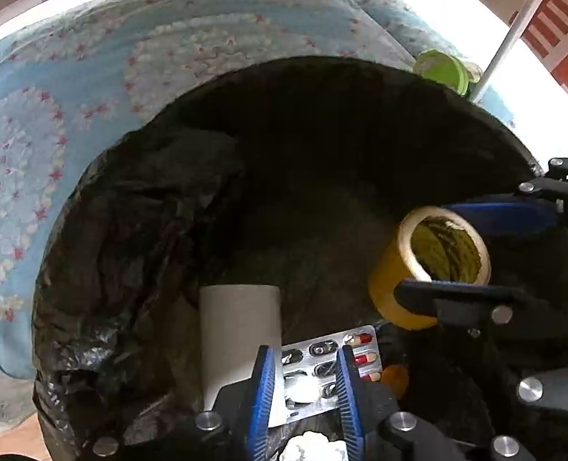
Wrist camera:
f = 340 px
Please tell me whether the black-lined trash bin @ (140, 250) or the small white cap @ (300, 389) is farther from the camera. My answer is the small white cap.
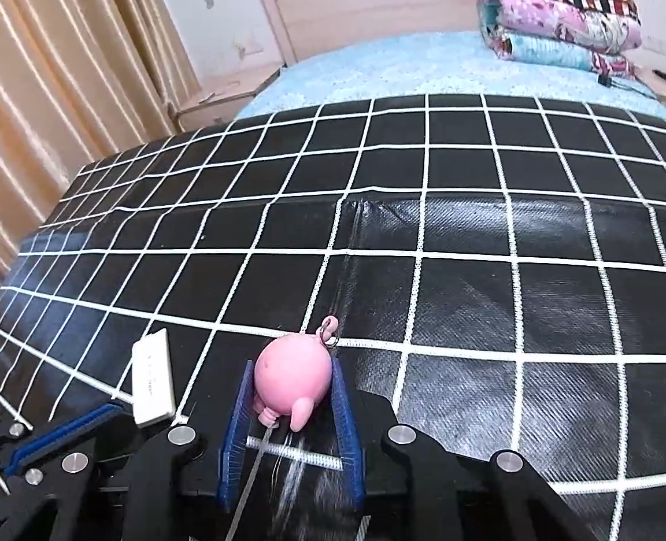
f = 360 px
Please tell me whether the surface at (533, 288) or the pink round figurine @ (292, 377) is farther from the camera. My answer is the surface at (533, 288).
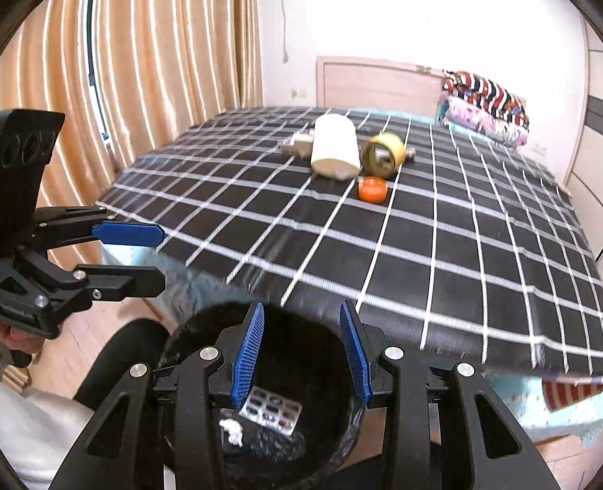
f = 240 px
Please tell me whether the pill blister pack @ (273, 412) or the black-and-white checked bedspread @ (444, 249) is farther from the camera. My answer is the pill blister pack.
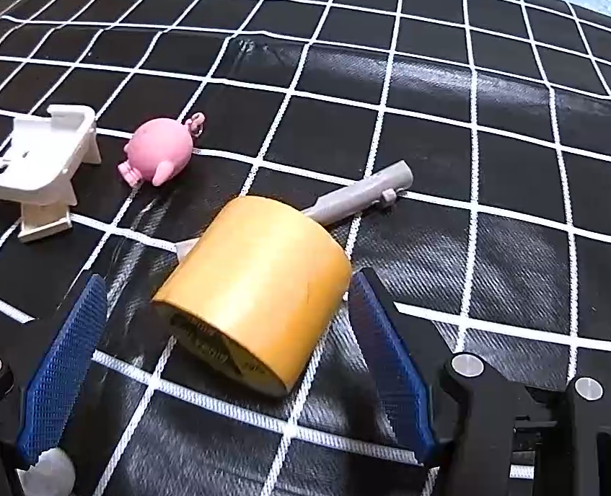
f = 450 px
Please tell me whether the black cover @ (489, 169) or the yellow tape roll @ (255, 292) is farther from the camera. My answer is the black cover.
